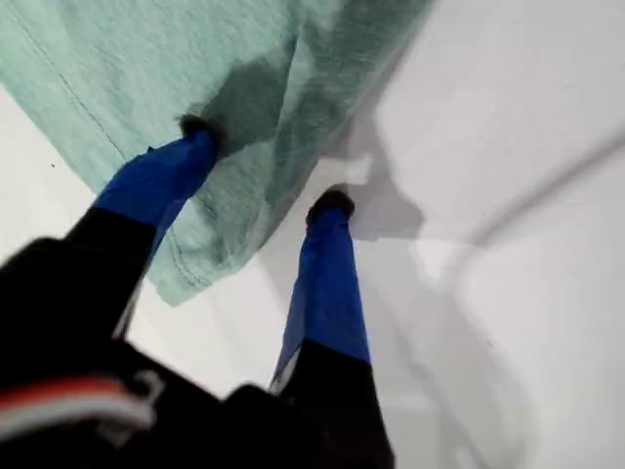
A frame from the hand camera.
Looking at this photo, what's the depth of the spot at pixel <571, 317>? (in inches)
5.1
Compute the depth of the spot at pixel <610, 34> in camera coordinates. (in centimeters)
9.6
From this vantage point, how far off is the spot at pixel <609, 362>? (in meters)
0.131
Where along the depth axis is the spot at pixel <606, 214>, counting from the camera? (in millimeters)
113
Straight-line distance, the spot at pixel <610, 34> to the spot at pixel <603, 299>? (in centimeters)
6.4
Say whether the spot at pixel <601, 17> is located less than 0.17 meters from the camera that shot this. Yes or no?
Yes.
